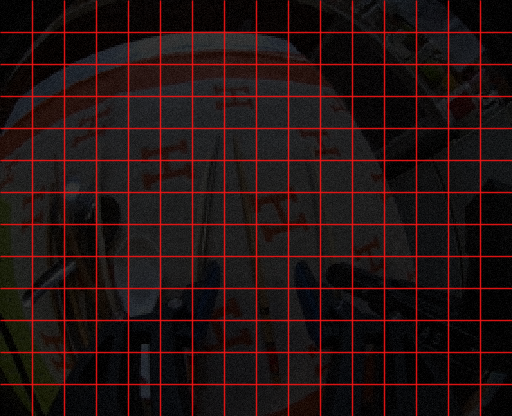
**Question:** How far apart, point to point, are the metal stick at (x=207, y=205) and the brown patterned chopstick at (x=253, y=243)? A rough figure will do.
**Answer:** Somewhere around 49 millimeters.

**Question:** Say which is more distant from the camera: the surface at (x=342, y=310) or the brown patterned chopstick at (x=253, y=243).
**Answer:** I'd go with the brown patterned chopstick at (x=253, y=243).

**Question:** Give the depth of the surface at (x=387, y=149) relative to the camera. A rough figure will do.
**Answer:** About 497 millimeters.

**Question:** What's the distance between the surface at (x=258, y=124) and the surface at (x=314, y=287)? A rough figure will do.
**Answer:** roughly 174 millimeters

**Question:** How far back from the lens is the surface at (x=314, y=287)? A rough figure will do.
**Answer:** It's about 92 millimeters away.

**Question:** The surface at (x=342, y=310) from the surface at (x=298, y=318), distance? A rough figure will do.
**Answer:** Approximately 93 millimeters.

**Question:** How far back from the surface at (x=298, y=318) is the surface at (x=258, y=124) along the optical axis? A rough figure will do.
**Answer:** The surface at (x=258, y=124) is farther by 46 millimeters.

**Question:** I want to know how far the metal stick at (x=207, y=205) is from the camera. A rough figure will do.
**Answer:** About 158 millimeters from the camera.

